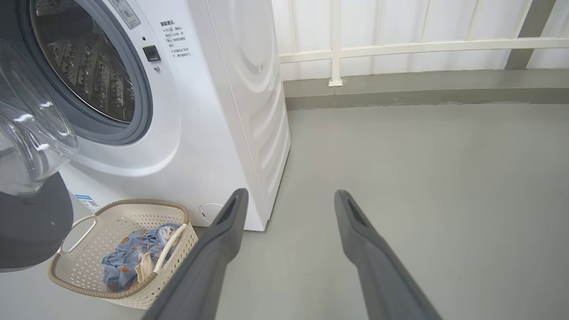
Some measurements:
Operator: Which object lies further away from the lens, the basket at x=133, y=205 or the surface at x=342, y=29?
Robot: surface at x=342, y=29
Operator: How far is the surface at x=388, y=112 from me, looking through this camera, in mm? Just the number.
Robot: 1003
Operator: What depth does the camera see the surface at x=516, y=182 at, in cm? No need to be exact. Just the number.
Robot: 59
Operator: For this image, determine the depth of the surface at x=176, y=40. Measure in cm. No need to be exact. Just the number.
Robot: 30
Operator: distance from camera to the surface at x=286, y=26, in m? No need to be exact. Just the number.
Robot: 1.03
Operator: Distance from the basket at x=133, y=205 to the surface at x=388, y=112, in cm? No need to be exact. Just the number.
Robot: 103
